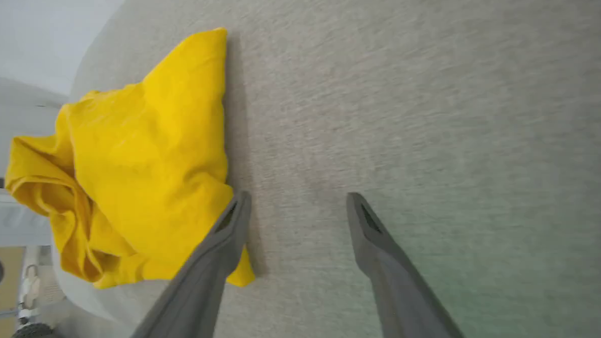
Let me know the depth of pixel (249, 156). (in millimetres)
151 millimetres.

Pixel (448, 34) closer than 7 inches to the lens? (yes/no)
Yes.

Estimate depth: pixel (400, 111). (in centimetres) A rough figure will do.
11 centimetres.

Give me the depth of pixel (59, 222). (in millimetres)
204 millimetres.

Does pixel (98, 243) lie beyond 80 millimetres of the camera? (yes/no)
Yes.

